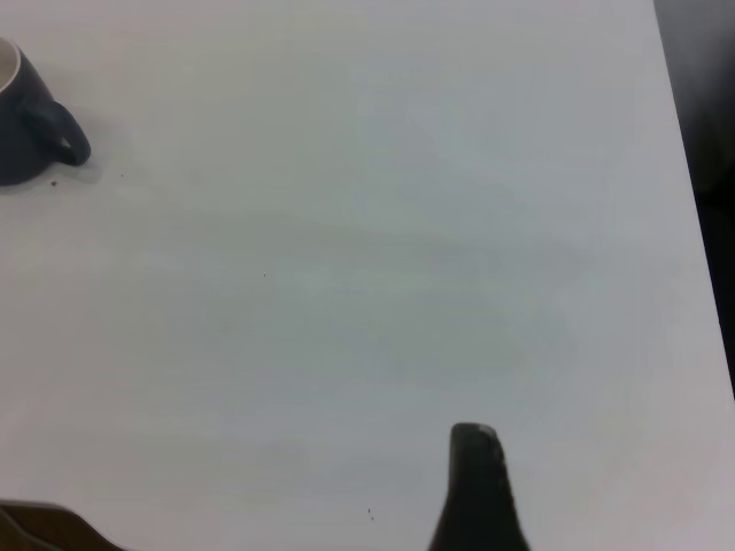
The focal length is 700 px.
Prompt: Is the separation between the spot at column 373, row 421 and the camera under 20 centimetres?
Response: no

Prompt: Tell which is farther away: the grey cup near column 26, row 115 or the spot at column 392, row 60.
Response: The spot at column 392, row 60 is further away.

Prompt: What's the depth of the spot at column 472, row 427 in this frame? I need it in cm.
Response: 47.4 centimetres or so.

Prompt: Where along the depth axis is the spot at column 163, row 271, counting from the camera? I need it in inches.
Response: Roughly 20.7 inches from the viewpoint.

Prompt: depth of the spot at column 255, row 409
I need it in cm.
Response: It's roughly 47.6 centimetres from the lens.

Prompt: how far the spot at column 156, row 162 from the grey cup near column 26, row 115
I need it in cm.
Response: roughly 10.1 centimetres

